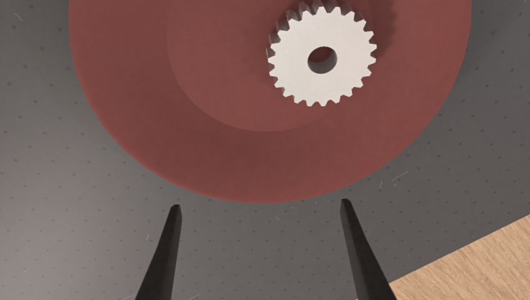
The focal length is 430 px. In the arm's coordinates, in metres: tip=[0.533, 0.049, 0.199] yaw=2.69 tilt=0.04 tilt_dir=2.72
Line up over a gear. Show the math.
Gear: at (313, 35)
Going straight down, the gripper lands at: (247, 50)
Offset right in the image ≈ 0.032 m
Offset up in the image ≈ 0.012 m
Image right, in the arm's axes = (cos(yaw), sin(yaw)) = (cos(2.69), sin(2.69)) = (-0.900, 0.436)
Image up, in the arm's axes = (-sin(yaw), cos(yaw)) = (-0.436, -0.900)
Move = offset right · image right + offset up · image up = 0.032 · (-0.900, 0.436) + 0.012 · (-0.436, -0.900) = (-0.034, 0.003) m
Target = tip + move = (0.533, 0.049) + (-0.034, 0.003) = (0.499, 0.052) m
Length of the move = √((-0.034)² + 0.003²) = 0.034 m
Lined up already (within 0.02 m)? 0.034 ≥ 0.02, so no
